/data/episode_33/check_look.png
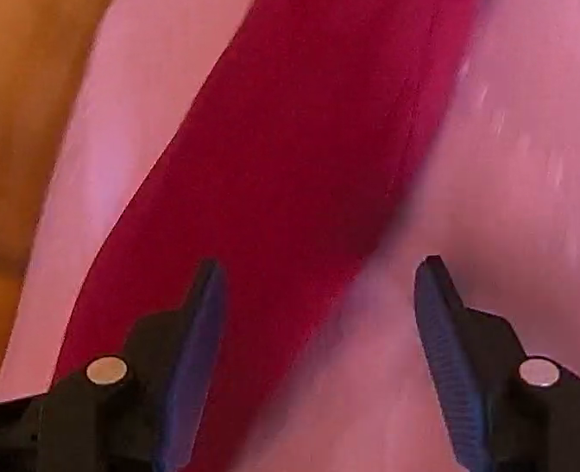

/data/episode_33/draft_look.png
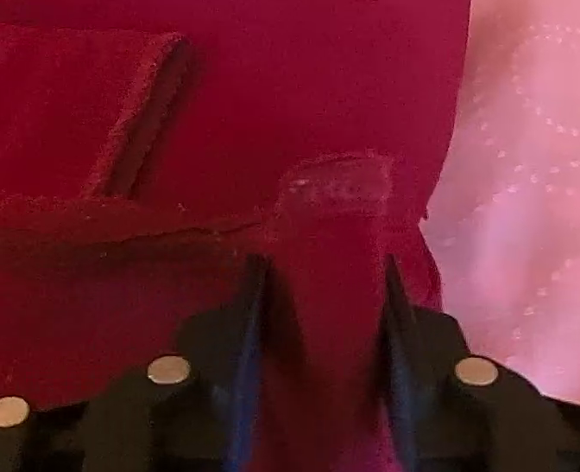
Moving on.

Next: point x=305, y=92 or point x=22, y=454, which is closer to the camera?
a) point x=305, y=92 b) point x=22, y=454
b
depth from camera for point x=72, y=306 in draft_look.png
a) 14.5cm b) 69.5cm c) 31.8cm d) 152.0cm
a
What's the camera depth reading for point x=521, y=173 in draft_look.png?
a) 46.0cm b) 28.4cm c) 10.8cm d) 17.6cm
d
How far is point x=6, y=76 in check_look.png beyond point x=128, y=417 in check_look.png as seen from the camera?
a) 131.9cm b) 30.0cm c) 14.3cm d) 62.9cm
b
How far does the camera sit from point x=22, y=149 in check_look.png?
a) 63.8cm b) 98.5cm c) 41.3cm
c
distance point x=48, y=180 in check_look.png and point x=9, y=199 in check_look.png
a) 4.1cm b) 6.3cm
a
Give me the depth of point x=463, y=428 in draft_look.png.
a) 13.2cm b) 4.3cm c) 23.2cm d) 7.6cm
d
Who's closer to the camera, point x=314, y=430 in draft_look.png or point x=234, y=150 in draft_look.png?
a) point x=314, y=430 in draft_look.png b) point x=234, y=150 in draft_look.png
a
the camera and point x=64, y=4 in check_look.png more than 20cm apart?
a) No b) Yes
b
